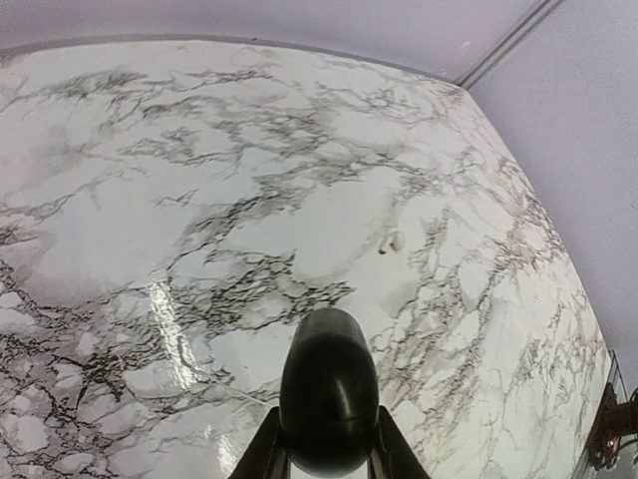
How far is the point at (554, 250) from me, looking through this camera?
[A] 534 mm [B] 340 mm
[A]
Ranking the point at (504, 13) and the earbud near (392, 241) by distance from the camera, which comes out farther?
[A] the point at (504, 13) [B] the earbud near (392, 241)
[A]
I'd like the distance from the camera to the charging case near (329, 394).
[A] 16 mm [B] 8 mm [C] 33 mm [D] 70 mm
[D]
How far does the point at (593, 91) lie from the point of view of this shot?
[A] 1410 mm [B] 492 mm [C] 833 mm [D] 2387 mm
[B]
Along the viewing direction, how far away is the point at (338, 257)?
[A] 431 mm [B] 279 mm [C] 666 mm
[B]
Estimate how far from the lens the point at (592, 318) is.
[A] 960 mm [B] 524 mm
[B]
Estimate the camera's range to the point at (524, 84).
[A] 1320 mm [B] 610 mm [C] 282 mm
[B]
